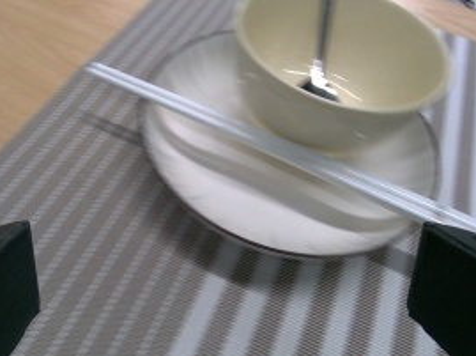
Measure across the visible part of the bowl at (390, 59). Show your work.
True span ≈ 10.9 cm
Edges: (238, 77), (448, 77)
Span in the image = 448 - 238 = 210 px
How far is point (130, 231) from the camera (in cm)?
21.9
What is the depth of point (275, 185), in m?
0.237
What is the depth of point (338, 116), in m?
0.184
